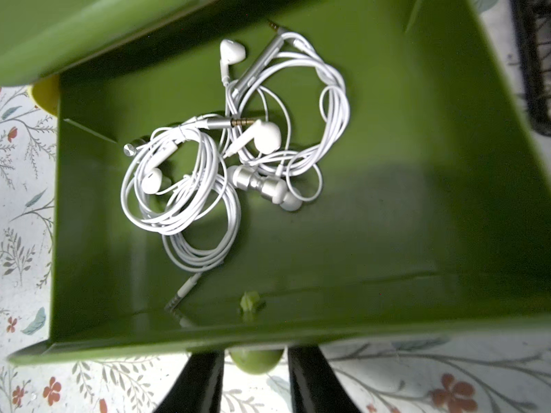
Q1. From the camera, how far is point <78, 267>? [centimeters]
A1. 11.7 cm

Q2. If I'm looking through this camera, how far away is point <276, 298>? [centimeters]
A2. 12.0 cm

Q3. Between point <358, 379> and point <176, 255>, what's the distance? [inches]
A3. 4.5 in

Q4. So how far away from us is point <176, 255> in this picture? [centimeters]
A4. 13.6 cm

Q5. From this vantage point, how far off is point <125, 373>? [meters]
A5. 0.145 m

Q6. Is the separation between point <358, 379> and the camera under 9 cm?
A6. nope

